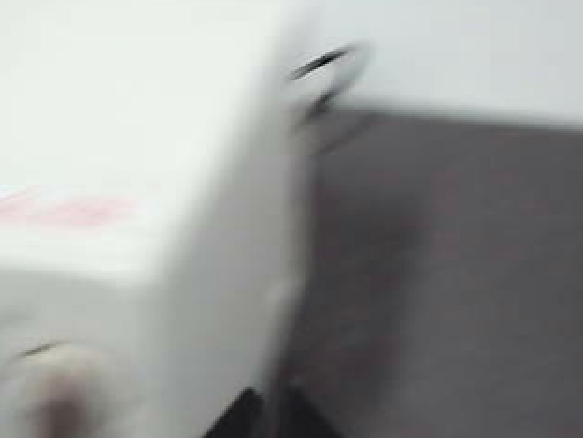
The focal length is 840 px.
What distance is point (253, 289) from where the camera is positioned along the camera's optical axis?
366mm

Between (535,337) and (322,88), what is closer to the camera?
(535,337)

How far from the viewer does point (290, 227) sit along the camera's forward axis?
423 mm

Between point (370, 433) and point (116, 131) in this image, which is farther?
point (370, 433)

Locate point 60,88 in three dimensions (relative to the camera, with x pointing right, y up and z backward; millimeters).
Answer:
(-91, 52, -331)

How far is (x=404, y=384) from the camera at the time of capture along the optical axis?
47.7 cm

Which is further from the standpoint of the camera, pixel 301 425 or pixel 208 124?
pixel 208 124

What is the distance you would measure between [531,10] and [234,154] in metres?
0.416

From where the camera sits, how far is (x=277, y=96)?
351mm

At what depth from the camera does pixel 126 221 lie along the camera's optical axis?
260 mm

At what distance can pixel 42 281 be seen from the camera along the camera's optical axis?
0.247m

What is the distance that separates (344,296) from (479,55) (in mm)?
251

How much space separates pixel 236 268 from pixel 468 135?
15.93 inches

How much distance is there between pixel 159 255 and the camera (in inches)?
9.93

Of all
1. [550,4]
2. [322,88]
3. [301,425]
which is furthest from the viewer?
[322,88]

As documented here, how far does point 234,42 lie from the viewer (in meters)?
0.363

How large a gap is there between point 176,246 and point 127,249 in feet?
0.056

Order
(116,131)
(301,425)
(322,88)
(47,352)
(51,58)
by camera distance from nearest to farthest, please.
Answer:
(301,425), (47,352), (116,131), (51,58), (322,88)

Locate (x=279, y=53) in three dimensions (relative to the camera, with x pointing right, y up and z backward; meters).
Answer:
(-0.005, 0.070, -0.357)

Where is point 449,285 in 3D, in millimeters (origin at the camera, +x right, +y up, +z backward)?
(101, -43, -543)

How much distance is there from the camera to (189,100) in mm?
323

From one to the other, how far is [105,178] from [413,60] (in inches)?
17.91

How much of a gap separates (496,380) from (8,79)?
306mm
